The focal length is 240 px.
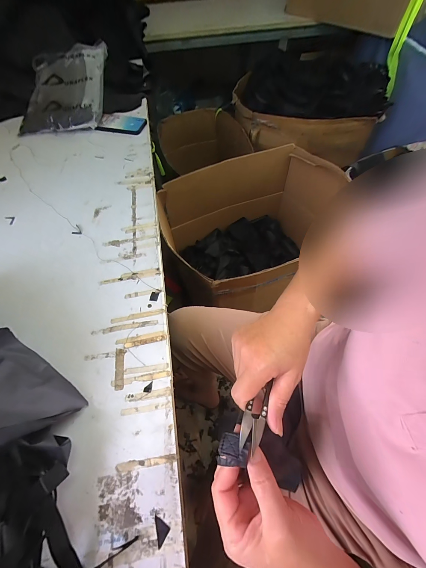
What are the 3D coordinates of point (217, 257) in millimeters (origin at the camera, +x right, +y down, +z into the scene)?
(22, -128, 1161)

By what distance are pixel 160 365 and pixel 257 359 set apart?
0.728 feet

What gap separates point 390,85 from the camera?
3.543ft

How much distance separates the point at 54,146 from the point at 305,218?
1099 millimetres

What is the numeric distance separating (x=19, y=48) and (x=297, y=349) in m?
1.324

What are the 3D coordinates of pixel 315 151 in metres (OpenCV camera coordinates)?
(0.521, -0.678, 1.216)

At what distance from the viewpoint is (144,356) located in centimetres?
41.6

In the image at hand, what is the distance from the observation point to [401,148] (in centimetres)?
99.4

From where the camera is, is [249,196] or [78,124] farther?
[249,196]

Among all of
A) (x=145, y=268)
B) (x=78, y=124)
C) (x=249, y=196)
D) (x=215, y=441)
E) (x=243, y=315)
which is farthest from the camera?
(x=249, y=196)

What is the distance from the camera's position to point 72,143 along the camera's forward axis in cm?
71.1

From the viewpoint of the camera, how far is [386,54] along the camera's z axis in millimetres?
1083

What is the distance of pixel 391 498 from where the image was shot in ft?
0.737

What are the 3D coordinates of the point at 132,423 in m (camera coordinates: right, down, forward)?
(-0.123, 0.214, 0.366)

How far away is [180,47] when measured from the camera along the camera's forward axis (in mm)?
1514

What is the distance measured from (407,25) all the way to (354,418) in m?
1.566

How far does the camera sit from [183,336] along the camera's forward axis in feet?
1.730

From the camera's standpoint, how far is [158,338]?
43.1 centimetres

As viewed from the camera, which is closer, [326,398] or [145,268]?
[326,398]

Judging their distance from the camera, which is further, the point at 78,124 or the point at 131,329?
the point at 78,124

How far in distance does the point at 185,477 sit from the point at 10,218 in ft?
2.931

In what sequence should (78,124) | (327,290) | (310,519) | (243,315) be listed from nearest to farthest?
(310,519), (327,290), (243,315), (78,124)

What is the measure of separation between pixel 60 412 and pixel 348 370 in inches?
15.54
